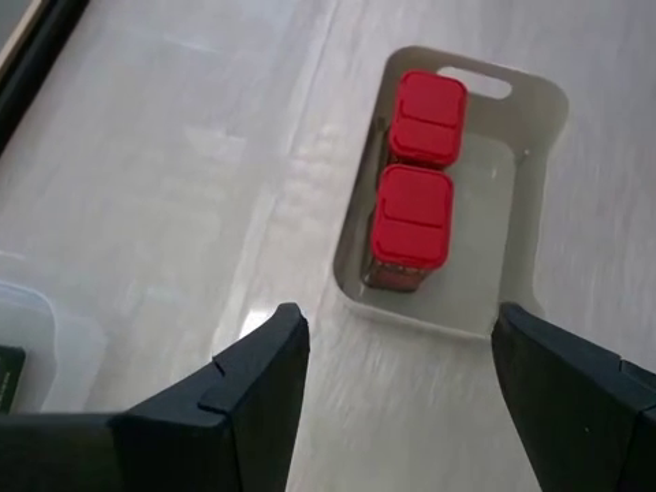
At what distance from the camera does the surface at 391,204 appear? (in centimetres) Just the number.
27.3
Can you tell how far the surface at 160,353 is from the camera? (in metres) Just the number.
0.333
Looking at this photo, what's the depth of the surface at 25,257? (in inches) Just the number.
13.9
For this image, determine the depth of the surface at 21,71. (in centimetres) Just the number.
38.4
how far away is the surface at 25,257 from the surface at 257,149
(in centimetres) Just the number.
19.7
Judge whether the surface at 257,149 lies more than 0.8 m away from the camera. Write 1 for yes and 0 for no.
0
